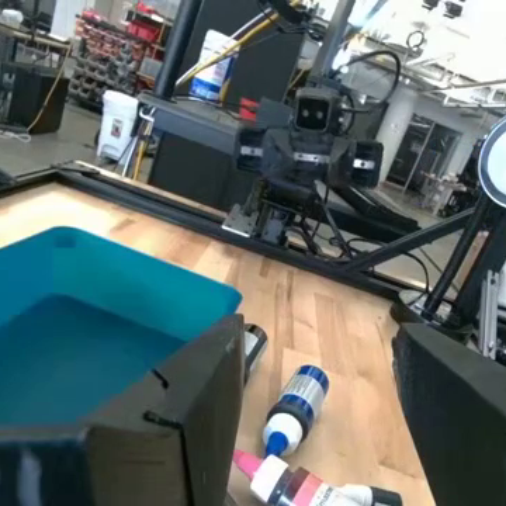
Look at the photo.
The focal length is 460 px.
1. Which side edge of the image, left or right, would the teal bin at x=11, y=339 reach first if pushed sideways along the shortest route out?
left
2. Suppose the image were accidentally flipped top-to-bottom. On which side of centre would the teal bin at x=11, y=339 then be, left or right?
left
